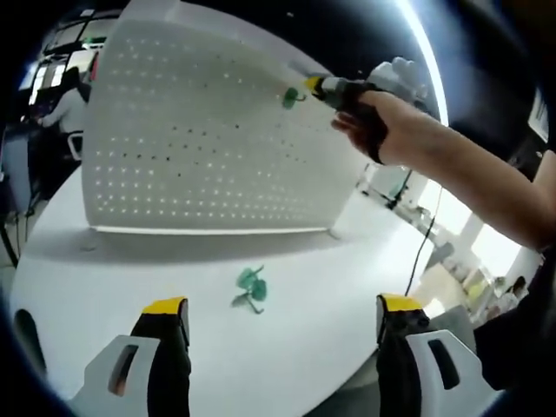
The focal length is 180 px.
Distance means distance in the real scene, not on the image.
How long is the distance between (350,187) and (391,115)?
45.1 cm

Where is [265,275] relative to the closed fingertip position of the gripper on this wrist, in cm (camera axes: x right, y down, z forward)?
(-2.7, 7.2, 21.8)

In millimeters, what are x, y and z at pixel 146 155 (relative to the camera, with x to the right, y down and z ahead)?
(-212, -90, 226)

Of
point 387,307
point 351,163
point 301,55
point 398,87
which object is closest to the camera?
point 387,307

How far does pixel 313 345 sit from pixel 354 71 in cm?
368.0

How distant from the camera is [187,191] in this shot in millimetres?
303

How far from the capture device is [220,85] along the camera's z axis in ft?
0.750

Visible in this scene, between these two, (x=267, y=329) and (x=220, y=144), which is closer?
(x=267, y=329)

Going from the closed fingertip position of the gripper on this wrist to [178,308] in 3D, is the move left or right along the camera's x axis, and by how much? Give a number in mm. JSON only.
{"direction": "left", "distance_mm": 54}

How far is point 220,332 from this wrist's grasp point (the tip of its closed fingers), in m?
0.161

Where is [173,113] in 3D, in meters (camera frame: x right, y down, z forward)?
(-0.163, -0.150, 0.216)

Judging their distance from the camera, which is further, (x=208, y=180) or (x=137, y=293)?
(x=208, y=180)

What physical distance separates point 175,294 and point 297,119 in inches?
15.01

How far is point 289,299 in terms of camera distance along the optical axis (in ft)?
1.019

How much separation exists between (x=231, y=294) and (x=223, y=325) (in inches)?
2.44

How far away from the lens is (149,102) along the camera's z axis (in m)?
0.184

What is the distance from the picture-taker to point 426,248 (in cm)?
107.3

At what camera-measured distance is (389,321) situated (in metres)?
0.070

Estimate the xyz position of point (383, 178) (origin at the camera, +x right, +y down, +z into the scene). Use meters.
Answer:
(2.757, -0.903, 4.352)

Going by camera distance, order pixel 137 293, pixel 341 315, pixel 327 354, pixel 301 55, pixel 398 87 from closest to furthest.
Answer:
pixel 398 87, pixel 137 293, pixel 327 354, pixel 341 315, pixel 301 55

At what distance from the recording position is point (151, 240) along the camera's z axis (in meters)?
0.288

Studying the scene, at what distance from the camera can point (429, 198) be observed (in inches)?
147.33

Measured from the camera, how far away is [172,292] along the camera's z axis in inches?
8.86

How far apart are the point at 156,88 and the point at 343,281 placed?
0.539m

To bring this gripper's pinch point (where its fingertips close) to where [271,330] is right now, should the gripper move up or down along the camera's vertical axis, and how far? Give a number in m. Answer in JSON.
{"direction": "down", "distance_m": 0.128}

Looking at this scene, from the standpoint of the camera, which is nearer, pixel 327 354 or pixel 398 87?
pixel 398 87

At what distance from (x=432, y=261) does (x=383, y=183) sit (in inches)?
158.92
